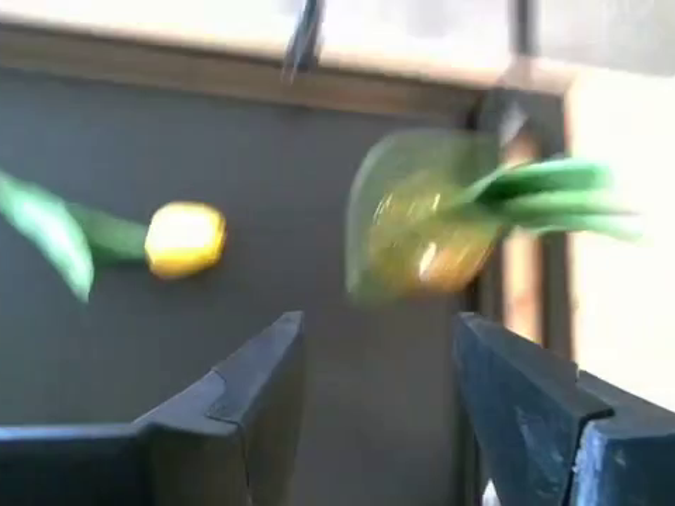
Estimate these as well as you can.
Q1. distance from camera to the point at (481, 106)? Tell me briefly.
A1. The depth is 36.6 centimetres.

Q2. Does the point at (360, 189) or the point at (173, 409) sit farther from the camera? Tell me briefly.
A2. I'd go with the point at (360, 189).

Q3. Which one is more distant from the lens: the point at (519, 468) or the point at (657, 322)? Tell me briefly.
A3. The point at (657, 322), I'd say.

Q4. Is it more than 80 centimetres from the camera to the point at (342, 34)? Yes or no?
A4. No.

